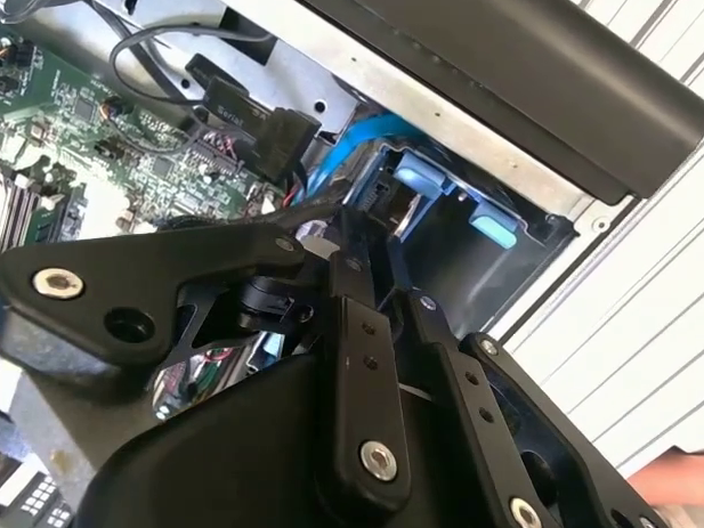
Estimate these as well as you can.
Input: When you look at this picture and think about how far things are from the camera, which would you say is nearer, the point at (608, 216) or the point at (293, 73)? Tell me briefly.
Output: the point at (608, 216)
Input: When you look at this picture and think about how far things are from the camera, which would you say is nearer, the point at (263, 152) or the point at (493, 43)? Tell me briefly.
Output: the point at (263, 152)
Input: When you look at this picture and think about how far things are from the camera, which would you say is nearer, the point at (79, 149) or the point at (618, 465)? Tell me briefly.
Output: the point at (79, 149)
Input: I need the actual distance from the point at (515, 341) to the point at (608, 216), not the on-screen one. Tell me briefly.
Output: About 23.2 centimeters, straight-line.
Input: How far does the camera sit from the point at (515, 341)? Tell me briefly.
Output: About 35.2 centimeters from the camera.
Input: Estimate, in the real 3D scene, the distance from the point at (493, 43) to the point at (293, 73). Tell me briefly.
Output: Best guess: 10.0 centimeters.
